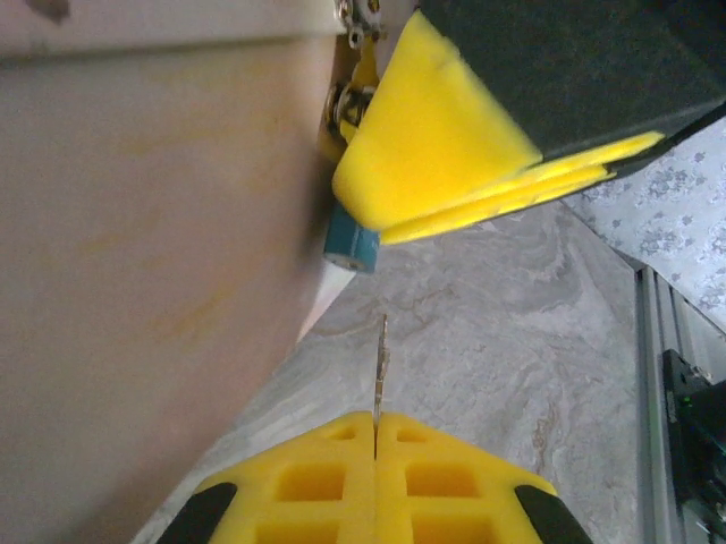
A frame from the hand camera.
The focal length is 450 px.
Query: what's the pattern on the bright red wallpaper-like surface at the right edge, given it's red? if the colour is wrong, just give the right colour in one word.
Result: white
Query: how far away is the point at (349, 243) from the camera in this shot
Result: 0.101 m.
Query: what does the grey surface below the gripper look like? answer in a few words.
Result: grey with marble-like veins
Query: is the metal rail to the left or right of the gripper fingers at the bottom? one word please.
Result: right
